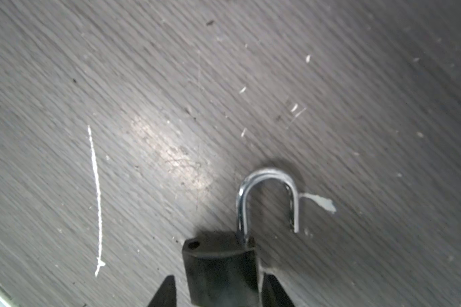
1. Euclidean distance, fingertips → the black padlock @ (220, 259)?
0.011 m
